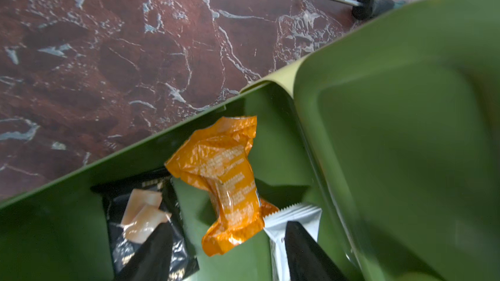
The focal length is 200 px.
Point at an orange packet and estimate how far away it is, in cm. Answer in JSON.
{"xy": [210, 163], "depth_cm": 13.2}
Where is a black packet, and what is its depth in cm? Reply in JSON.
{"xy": [153, 180], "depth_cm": 12.5}
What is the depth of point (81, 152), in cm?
13.0
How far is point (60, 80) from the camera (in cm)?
12.8
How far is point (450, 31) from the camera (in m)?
0.046
